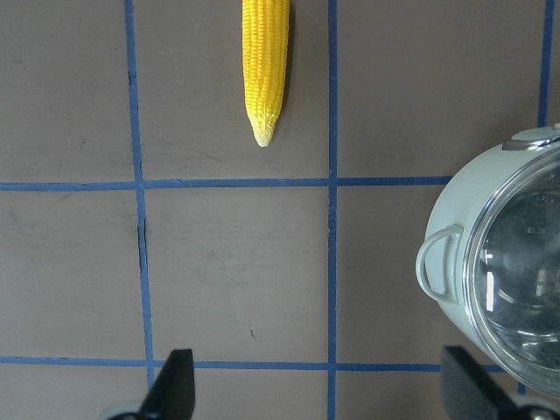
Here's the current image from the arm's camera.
Prompt: Report the horizontal and vertical correction that brings the gripper in line with the corn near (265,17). Answer in a sentence.
Response: Move 3.1 centimetres to the left and 23.6 centimetres up to align with the corn.

Prompt: What's the range from the camera to the corn? Tell me briefly.
Response: 43.5 centimetres.

